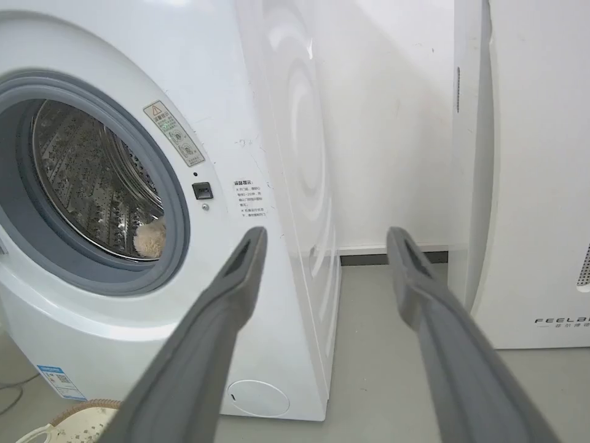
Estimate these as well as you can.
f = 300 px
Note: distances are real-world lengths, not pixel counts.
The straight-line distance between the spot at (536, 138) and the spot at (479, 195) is 12.6 centimetres.
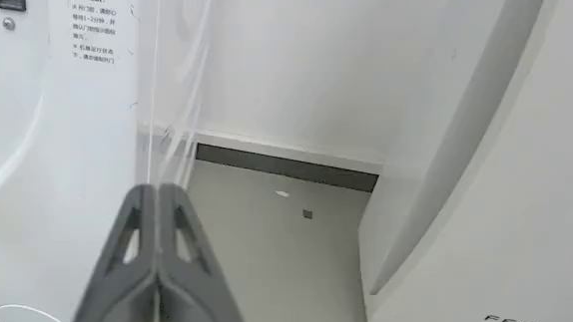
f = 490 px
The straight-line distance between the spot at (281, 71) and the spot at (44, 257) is 55.3 centimetres.
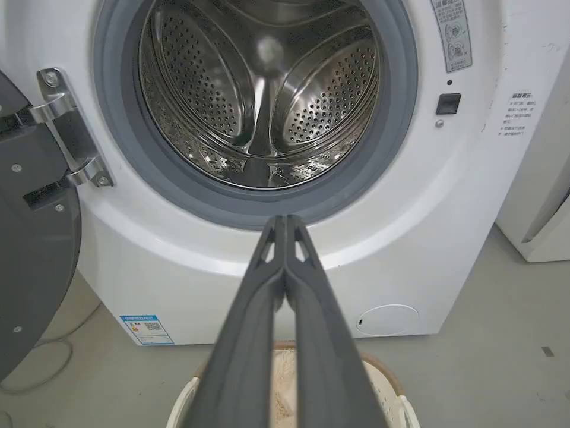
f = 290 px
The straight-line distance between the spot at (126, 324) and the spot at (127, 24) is 50.0 centimetres.
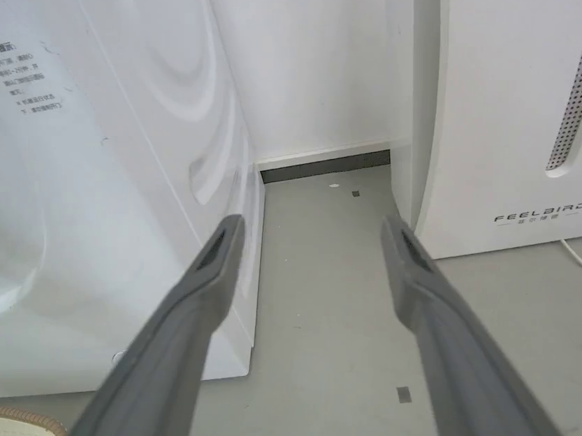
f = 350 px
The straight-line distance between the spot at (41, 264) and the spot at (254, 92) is 54.3 centimetres.
